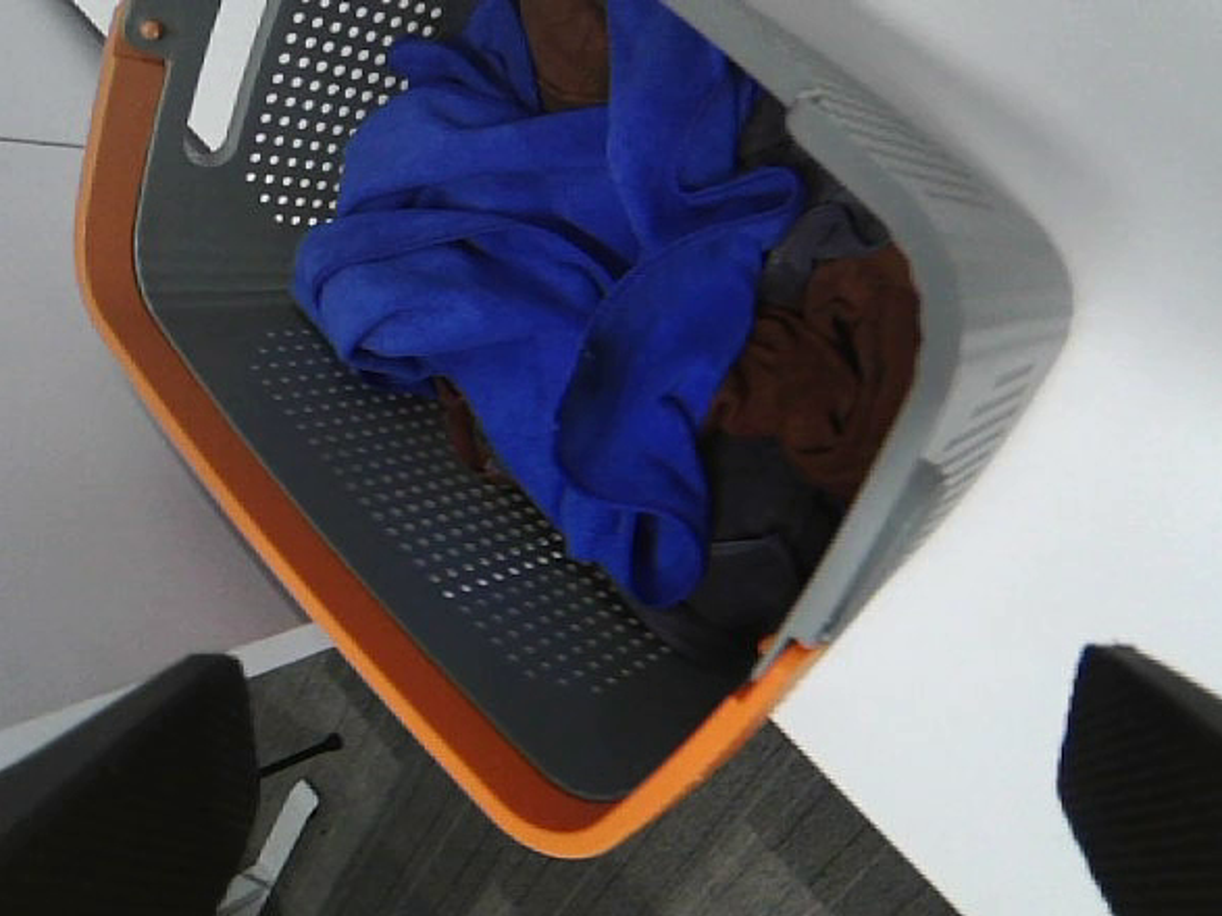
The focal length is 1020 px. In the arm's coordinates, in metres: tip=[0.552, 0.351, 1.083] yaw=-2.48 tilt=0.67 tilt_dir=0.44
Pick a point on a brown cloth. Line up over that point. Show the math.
Brown cloth: pixel (829, 365)
Spot straight below the gripper: (1203, 385)
Offset right in the picture ≈ -0.131 m
Offset up in the picture ≈ -0.001 m
Picture right, in the arm's axes = (cos(yaw), sin(yaw)) = (cos(-2.48), sin(-2.48)) = (-0.789, -0.614)
Picture up, in the arm's axes = (-sin(yaw), cos(yaw)) = (0.614, -0.789)
Move = offset right × picture right + offset up × picture up = -0.131 × (-0.789, -0.614) + (-0.001) × (0.614, -0.789) = (0.103, 0.081) m
Goal = tip + move = (0.552, 0.351) + (0.103, 0.081) = (0.655, 0.432) m
Distance to move = √(0.103² + 0.081²) = 0.131 m
Already lined up (within 0.02 m)? 0.131 ≥ 0.02, so no
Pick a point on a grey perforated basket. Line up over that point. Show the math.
Grey perforated basket: pixel (392, 542)
Spot straight below the gripper: (1203, 385)
Offset right in the picture ≈ -0.288 m
Offset up in the picture ≈ -0.085 m
Picture right, in the arm's axes = (cos(yaw), sin(yaw)) = (cos(-2.48), sin(-2.48)) = (-0.789, -0.614)
Picture up, in the arm's axes = (-sin(yaw), cos(yaw)) = (0.614, -0.789)
Move = offset right × picture right + offset up × picture up = -0.288 × (-0.789, -0.614) + (-0.085) × (0.614, -0.789) = (0.175, 0.244) m
Goal = tip + move = (0.552, 0.351) + (0.175, 0.244) = (0.727, 0.595) m
Distance to move = √(0.175² + 0.244²) = 0.300 m
Already lined up (within 0.02 m)? 0.300 ≥ 0.02, so no
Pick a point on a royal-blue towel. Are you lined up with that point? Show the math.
Royal-blue towel: pixel (579, 271)
Spot straight below the gripper: (1203, 385)
Offset right in the picture ≈ -0.246 m
Offset up in the picture ≈ 0.033 m
Picture right, in the arm's axes = (cos(yaw), sin(yaw)) = (cos(-2.48), sin(-2.48)) = (-0.789, -0.614)
Picture up, in the arm's axes = (-sin(yaw), cos(yaw)) = (0.614, -0.789)
Move = offset right × picture right + offset up × picture up = -0.246 × (-0.789, -0.614) + 0.033 × (0.614, -0.789) = (0.214, 0.125) m
Goal = tip + move = (0.552, 0.351) + (0.214, 0.125) = (0.766, 0.476) m
Distance to move = √(0.214² + 0.125²) = 0.248 m
Lined up (within 0.02 m)? 0.248 ≥ 0.02, so no
